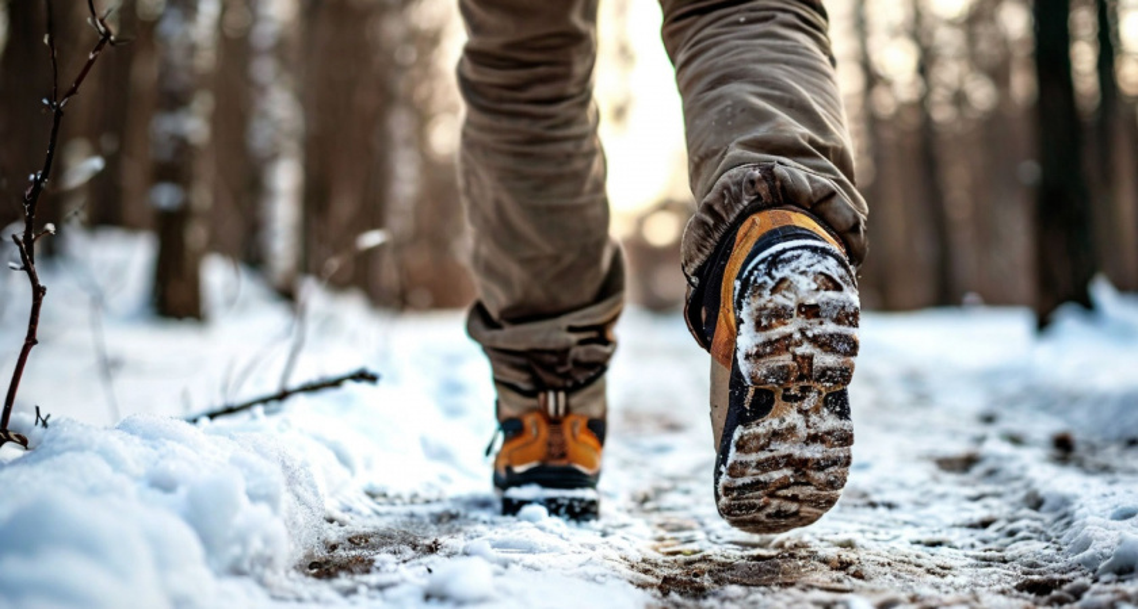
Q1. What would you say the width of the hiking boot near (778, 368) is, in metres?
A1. 0.108 metres

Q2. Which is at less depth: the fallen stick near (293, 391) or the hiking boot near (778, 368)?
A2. the hiking boot

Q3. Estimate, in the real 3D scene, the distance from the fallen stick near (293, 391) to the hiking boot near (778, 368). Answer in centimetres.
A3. 60.9 centimetres

